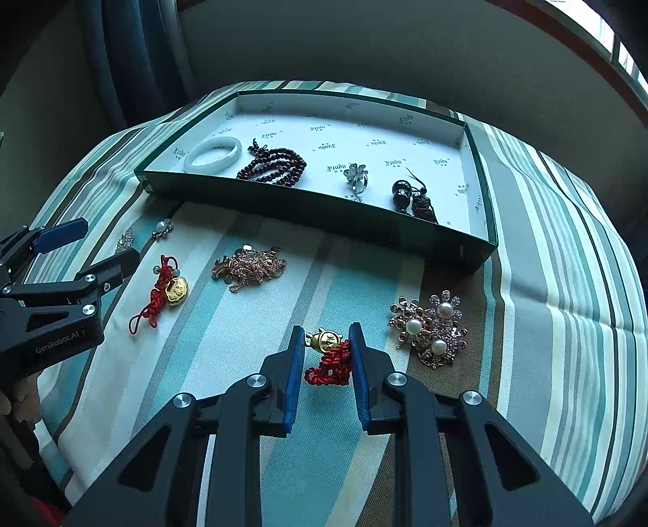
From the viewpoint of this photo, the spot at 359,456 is 104 millimetres away.
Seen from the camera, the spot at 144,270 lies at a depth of 161 millimetres.
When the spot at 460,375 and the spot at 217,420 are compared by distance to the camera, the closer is the spot at 217,420.
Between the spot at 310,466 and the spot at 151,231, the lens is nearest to the spot at 310,466.
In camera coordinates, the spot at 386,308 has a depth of 149 millimetres.
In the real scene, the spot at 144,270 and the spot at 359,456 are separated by 202 millimetres, point to point.
